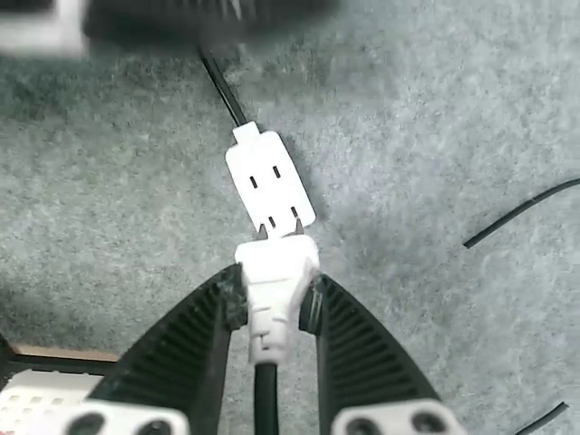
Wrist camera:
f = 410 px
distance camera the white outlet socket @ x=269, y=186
Roughly 190 mm.
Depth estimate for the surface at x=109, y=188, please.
202 mm, roughly.
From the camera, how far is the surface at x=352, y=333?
Roughly 102 mm from the viewpoint.
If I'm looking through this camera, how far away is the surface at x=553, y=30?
Maybe 200 mm.
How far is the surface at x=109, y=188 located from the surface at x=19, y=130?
Approximately 47 mm.
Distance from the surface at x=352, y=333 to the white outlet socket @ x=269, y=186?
Looks like 102 mm.
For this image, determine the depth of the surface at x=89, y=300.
Its depth is about 218 mm.
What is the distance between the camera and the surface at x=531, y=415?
The surface at x=531, y=415 sits about 270 mm away.
